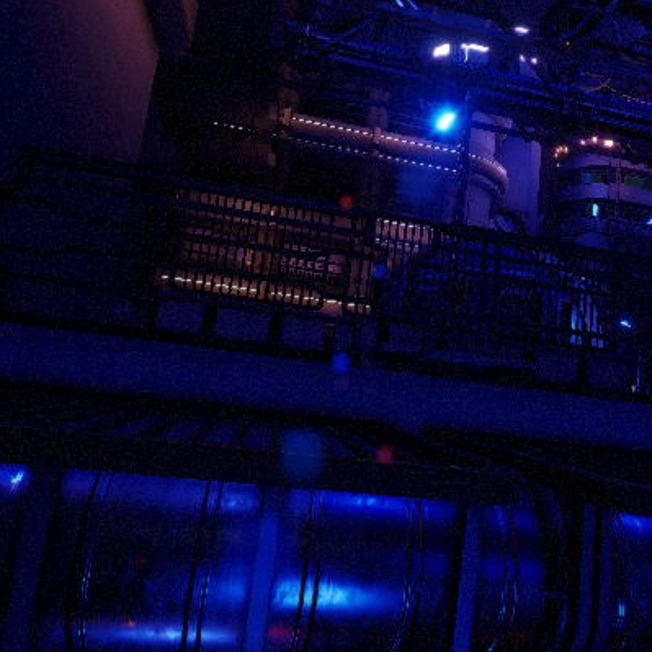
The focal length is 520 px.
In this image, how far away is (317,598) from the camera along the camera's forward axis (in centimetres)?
393

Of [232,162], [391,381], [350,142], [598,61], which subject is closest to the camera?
[391,381]

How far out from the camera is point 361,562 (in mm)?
3987

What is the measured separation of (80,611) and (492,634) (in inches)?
120

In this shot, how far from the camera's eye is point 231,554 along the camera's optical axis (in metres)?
3.89

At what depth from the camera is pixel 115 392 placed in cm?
354

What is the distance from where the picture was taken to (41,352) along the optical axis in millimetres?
3576

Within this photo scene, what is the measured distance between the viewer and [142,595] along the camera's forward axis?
3809 mm

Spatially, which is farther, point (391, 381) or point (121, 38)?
point (121, 38)

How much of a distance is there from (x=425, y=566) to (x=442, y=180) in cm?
2776

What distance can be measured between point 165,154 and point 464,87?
45.1 feet

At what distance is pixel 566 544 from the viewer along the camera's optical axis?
416 cm

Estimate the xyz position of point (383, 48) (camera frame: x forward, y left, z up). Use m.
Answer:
(17.64, -2.04, 9.59)

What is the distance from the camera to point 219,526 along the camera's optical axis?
3954 mm

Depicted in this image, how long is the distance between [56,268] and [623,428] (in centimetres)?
563

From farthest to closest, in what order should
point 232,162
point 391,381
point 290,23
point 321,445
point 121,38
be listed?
point 232,162, point 290,23, point 121,38, point 391,381, point 321,445

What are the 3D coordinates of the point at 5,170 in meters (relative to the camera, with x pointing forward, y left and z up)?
(4.43, 2.58, 1.27)

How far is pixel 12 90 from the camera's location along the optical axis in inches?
170

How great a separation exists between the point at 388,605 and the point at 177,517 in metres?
1.71

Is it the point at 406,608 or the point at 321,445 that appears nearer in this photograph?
the point at 321,445

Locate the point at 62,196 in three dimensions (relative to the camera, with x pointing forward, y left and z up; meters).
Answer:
(5.59, 2.69, 1.34)

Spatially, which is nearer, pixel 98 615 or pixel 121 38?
pixel 98 615

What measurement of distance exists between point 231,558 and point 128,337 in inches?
68.8
